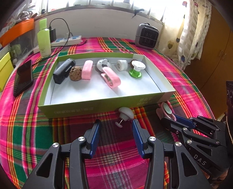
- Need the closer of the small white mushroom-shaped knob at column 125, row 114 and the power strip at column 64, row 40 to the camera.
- the small white mushroom-shaped knob
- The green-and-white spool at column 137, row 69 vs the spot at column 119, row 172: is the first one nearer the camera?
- no
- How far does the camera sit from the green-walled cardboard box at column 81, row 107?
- ~4.4in
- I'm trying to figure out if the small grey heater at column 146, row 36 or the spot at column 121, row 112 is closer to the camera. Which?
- the spot at column 121, row 112
